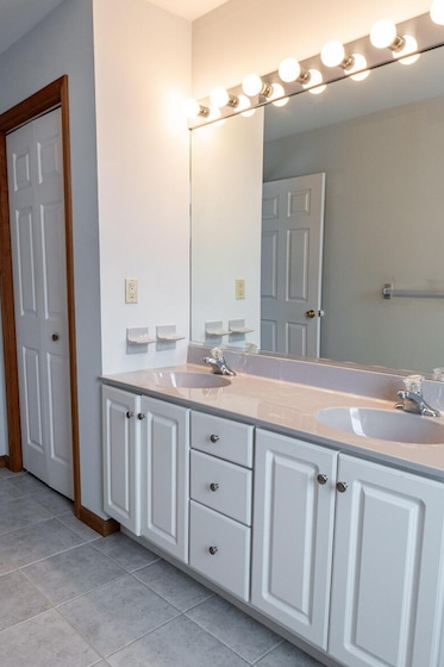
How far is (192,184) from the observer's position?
2493 millimetres

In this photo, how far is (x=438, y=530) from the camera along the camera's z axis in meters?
1.20

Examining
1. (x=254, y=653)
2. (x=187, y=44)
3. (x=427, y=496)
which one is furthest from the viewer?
(x=187, y=44)

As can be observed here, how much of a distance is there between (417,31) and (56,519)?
2478 millimetres

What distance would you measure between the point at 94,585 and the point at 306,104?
6.67 feet

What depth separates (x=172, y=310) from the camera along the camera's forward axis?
98.2 inches

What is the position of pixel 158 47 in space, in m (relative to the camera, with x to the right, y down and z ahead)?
(-0.28, -1.25, 2.35)

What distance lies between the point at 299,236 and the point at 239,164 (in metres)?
0.48

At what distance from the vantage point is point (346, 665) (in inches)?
55.7

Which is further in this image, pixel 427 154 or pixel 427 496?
pixel 427 154

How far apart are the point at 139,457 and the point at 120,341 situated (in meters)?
0.53

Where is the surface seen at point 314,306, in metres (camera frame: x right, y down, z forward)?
(0.36, -0.10, 2.09)

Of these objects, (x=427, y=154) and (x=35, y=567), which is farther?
(x=35, y=567)

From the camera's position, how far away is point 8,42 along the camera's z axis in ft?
8.75

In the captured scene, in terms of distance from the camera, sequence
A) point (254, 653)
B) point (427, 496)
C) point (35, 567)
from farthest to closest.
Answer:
point (35, 567), point (254, 653), point (427, 496)

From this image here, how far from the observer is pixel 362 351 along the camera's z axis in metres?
1.93

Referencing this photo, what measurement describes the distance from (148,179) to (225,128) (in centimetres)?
42

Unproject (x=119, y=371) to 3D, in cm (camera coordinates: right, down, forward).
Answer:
(-46, 17, 232)

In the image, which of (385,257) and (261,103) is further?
(261,103)

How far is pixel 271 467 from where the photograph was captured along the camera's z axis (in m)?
1.57

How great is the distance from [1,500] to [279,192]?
210 cm

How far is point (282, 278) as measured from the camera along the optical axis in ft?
7.23

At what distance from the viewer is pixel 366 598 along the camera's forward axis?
4.42 ft
